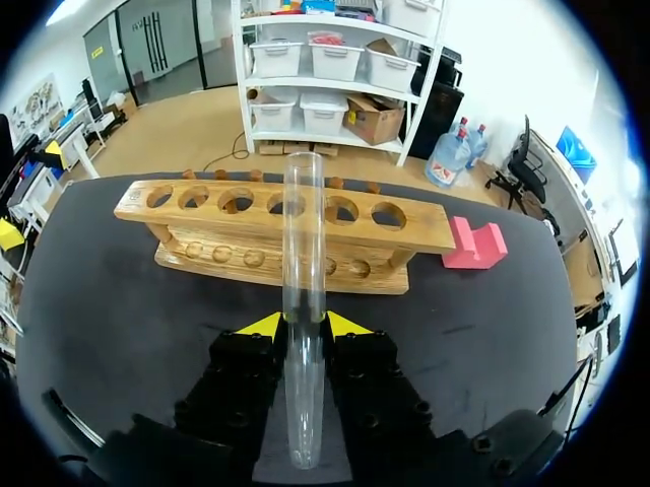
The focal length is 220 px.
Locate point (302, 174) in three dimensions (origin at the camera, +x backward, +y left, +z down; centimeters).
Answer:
(-11.4, 0.5, -3.4)

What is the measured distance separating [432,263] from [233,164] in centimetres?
150.5

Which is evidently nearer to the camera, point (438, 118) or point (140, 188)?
point (140, 188)

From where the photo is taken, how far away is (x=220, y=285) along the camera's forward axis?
0.577 ft

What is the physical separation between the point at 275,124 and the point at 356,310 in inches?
55.96

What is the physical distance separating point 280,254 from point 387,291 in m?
0.097

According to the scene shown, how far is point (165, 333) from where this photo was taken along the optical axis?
14.4 cm

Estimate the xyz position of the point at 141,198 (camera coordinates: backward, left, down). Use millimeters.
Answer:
(-119, 123, -28)

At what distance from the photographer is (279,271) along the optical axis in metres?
0.172

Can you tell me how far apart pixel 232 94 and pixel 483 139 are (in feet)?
9.430

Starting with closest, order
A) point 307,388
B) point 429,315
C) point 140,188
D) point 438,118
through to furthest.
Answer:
1. point 307,388
2. point 140,188
3. point 429,315
4. point 438,118

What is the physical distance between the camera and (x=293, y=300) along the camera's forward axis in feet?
0.316

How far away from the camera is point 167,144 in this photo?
159.9cm

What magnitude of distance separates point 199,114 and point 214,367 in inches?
104.22

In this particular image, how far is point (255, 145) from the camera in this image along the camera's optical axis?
1497 mm

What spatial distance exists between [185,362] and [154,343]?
37 millimetres

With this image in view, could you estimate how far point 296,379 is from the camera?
0.084 m

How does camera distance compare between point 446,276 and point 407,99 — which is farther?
point 407,99

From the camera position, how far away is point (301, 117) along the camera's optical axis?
1.339m

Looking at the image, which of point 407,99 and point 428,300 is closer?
point 428,300

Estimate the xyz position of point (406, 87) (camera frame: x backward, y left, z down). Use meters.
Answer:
(-0.962, -0.571, -0.892)

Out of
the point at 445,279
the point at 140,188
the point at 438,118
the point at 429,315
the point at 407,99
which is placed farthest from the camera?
the point at 438,118

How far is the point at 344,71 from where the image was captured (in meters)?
0.938
